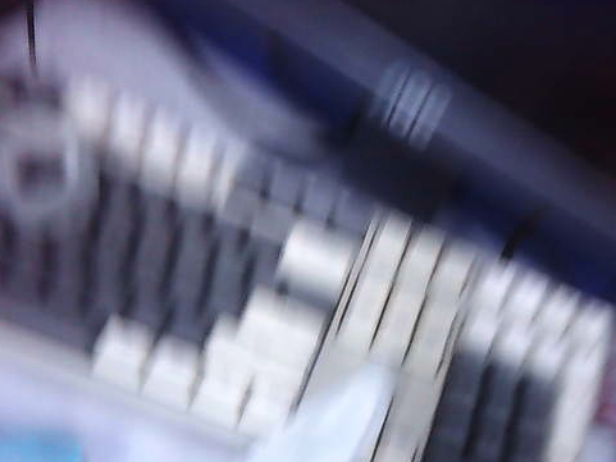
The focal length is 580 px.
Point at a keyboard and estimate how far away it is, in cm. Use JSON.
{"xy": [223, 277], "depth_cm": 29.0}
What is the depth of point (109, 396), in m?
0.274
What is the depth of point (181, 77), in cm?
39.7
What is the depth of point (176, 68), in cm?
39.9
